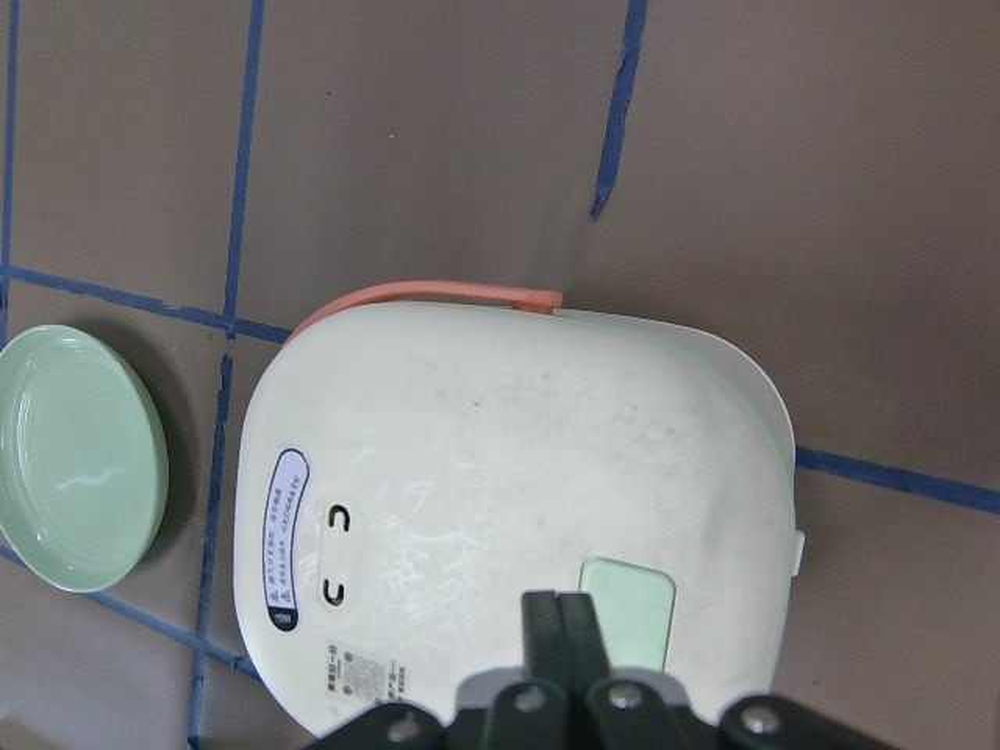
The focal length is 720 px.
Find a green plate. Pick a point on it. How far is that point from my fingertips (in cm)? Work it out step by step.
Where the fingertips would meet: pixel (558, 641), depth ~ 16.0 cm
Green plate: pixel (82, 433), depth ~ 54.9 cm
Ahead = object depth - fingertip depth = 54.9 - 16.0 = 38.9 cm
Right of the fingertips ~ -33.7 cm
Down from the fingertips ~ -1.2 cm
Straight-line distance = sqrt(ahead**2 + right**2 + down**2) = sqrt(38.9**2 + (-33.7)**2 + (-1.2)**2) = 51.5 cm
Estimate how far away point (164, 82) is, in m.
0.49
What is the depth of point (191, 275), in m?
0.50
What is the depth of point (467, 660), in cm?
21.7
